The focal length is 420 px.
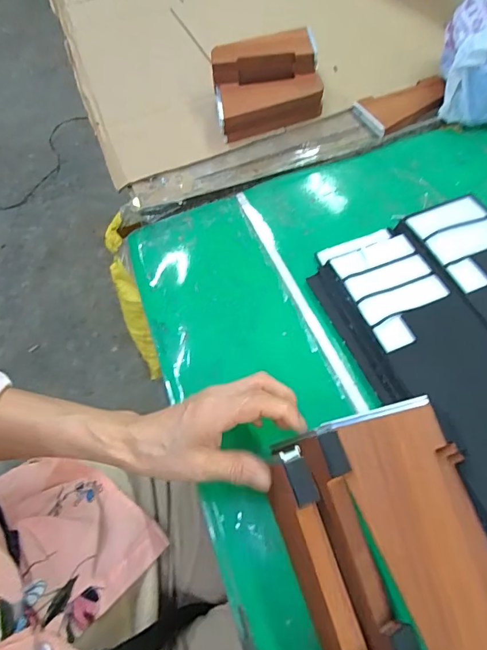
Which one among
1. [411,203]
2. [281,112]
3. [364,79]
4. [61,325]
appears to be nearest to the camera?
[411,203]

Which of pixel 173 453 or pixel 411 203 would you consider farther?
pixel 411 203

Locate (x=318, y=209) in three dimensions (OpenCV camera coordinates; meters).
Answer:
(0.095, -0.149, 0.508)

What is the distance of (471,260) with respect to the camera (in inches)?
16.75

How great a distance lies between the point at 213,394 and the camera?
32.3cm

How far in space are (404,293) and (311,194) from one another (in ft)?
0.610

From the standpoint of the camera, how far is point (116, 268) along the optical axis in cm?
105.5

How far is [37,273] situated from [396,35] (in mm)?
1258

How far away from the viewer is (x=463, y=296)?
40.8 cm

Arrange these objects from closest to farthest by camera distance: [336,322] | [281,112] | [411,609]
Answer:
[411,609] < [336,322] < [281,112]

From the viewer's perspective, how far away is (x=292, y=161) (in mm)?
541

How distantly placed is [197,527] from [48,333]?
986mm

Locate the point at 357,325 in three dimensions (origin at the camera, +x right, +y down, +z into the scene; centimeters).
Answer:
(11.1, -0.3, 40.8)

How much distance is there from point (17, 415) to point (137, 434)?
0.305 ft

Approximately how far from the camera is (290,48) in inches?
21.34

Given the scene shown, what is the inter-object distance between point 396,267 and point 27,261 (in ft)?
4.409

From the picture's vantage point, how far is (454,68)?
48.6 cm

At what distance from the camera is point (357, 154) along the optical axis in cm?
54.3

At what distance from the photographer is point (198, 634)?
1.491 ft

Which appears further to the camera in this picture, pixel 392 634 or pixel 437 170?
pixel 437 170

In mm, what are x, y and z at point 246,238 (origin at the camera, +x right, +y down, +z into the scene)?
(3, -107, 493)

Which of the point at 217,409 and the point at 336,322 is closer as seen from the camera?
the point at 217,409

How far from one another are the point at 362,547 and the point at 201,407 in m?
0.138
